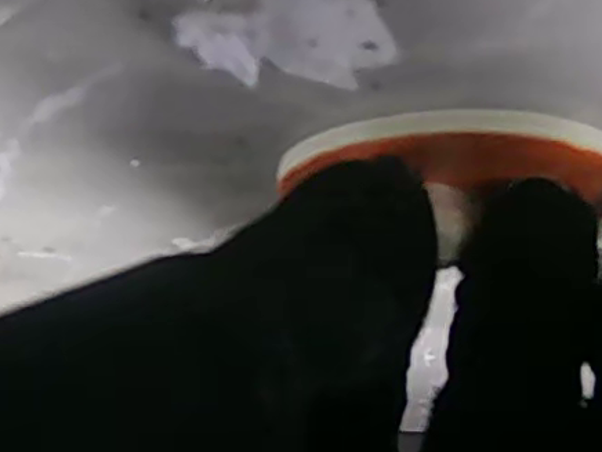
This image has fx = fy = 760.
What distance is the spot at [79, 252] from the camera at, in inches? 6.7 inches
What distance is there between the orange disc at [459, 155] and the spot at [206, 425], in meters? 0.055 meters
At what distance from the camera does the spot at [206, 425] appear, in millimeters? 62 millimeters
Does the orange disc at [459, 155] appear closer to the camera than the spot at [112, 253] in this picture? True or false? true
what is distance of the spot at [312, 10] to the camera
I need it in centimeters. 7.9 centimeters
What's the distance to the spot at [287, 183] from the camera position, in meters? 0.117 meters
